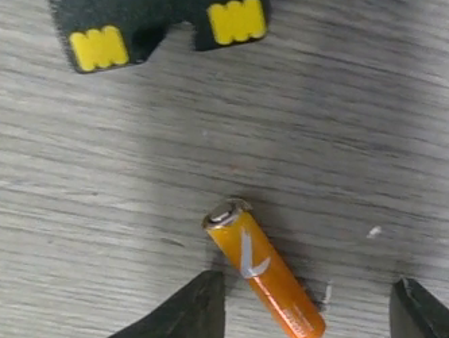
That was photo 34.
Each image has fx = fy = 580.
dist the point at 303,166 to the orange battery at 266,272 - 2.8 cm.
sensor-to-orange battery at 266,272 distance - 14.1 cm.
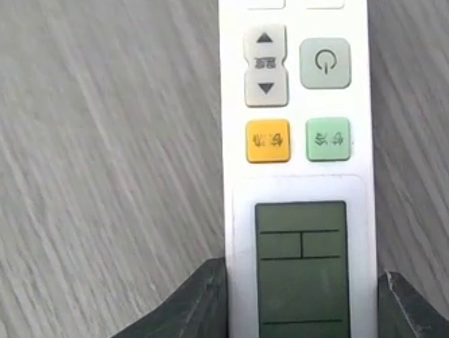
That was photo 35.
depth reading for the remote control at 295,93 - 13.7 cm.
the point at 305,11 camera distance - 14.0 cm.
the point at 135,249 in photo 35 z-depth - 15.6 cm.
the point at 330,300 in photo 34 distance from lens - 15.1 cm.
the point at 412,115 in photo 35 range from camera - 15.3 cm.
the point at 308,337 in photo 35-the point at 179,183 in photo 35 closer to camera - The point at 308,337 in photo 35.
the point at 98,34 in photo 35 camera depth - 16.4 cm.
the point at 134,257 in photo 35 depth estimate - 15.6 cm.
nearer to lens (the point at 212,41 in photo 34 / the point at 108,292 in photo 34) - The point at 212,41 in photo 34.
